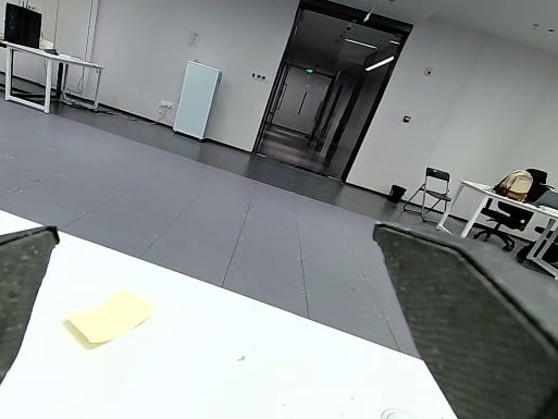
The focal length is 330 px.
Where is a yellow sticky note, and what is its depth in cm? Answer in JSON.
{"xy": [104, 322], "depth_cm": 37.1}
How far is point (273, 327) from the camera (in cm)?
45.2
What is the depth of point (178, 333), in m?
0.39
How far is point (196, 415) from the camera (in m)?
0.30
